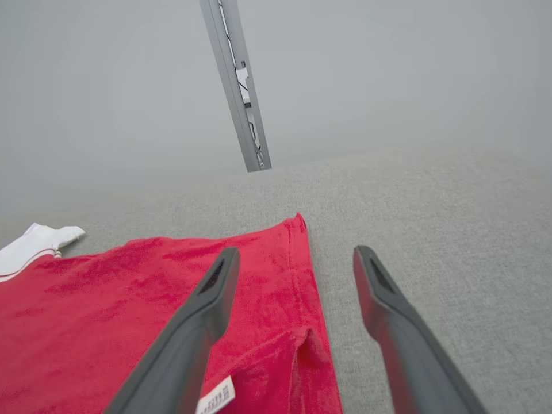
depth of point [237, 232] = 29 cm
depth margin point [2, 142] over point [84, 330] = 54 cm
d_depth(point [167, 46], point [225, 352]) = 47 cm
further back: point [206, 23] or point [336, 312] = point [206, 23]
